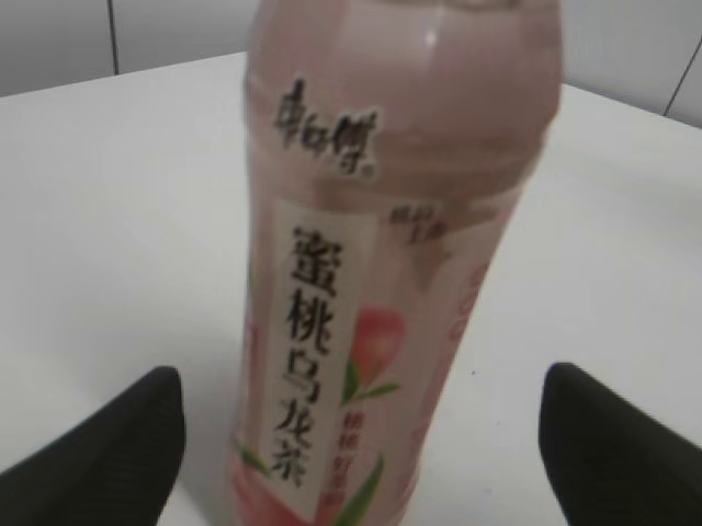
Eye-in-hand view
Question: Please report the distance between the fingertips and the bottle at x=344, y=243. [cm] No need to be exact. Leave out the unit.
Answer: 4

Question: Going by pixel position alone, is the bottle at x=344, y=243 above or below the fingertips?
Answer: above

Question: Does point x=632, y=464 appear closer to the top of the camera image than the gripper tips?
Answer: no

